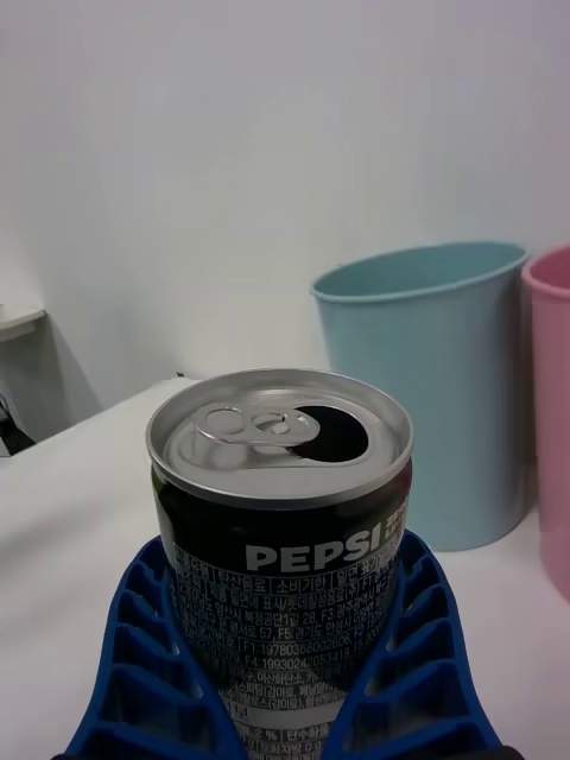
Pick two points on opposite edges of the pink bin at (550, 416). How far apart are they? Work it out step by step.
Actual size ≈ 22.6 cm
Opposite edges: (546, 253), (546, 572)
Size in the image = 572 − 253 = 319 px
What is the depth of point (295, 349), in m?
0.65
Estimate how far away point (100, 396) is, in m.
1.40
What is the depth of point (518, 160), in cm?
35.3
